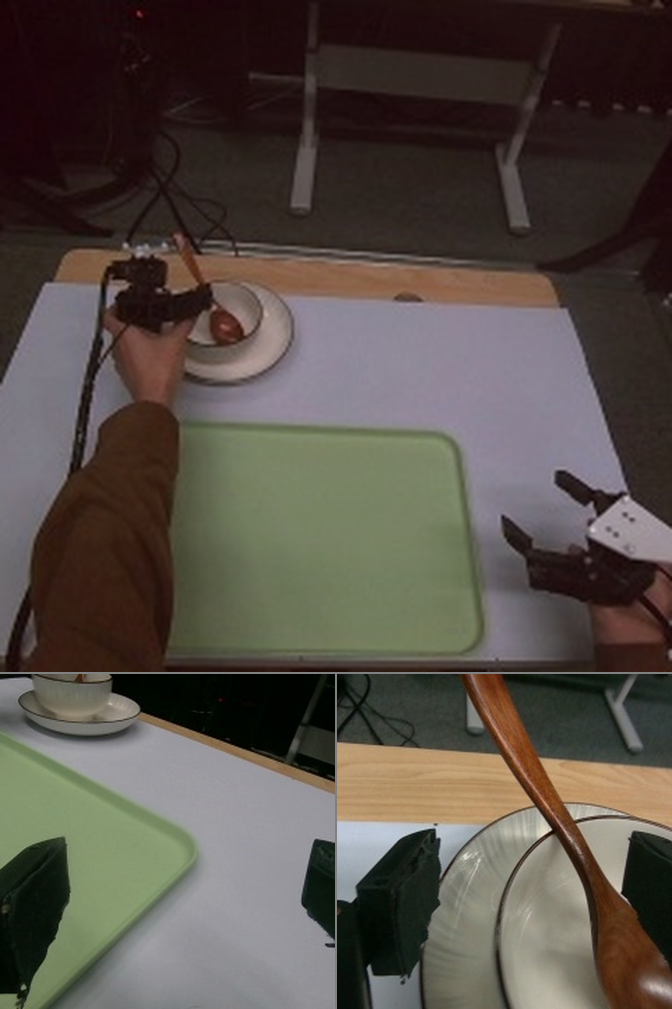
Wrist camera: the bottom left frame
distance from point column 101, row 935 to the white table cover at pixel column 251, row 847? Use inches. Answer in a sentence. A straight line from point column 101, row 935 to the white table cover at pixel column 251, row 847 would be 6.5 inches long.
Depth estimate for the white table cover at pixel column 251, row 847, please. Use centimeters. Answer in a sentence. Seen from the camera, the white table cover at pixel column 251, row 847 lies at a depth of 28.7 centimeters.
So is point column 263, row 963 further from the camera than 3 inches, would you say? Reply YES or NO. YES
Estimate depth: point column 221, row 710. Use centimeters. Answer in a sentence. Along the camera's viewing axis, point column 221, row 710 is 195.6 centimeters out.
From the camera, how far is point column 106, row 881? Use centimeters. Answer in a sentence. The range from the camera to point column 106, row 881 is 22.6 centimeters.
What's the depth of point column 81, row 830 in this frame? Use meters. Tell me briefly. Point column 81, row 830 is at a depth of 0.265 meters.
